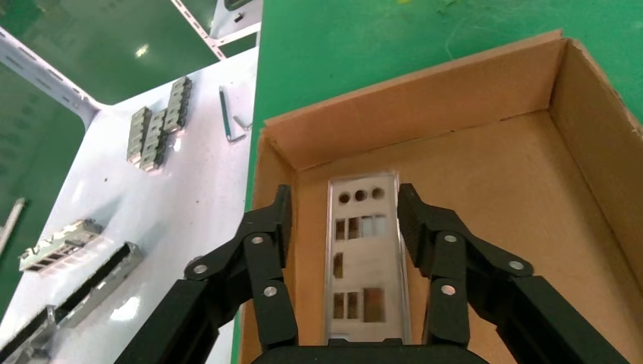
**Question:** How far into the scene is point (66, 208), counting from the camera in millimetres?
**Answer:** 563 millimetres

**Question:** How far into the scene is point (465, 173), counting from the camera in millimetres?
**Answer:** 200 millimetres

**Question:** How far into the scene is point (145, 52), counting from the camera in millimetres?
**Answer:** 2143 millimetres

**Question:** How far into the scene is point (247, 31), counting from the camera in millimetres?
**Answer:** 1268 millimetres

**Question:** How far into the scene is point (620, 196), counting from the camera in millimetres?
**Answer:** 148 millimetres

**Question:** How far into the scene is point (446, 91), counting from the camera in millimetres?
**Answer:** 189 millimetres

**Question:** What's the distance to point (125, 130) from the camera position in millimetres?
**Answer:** 605 millimetres

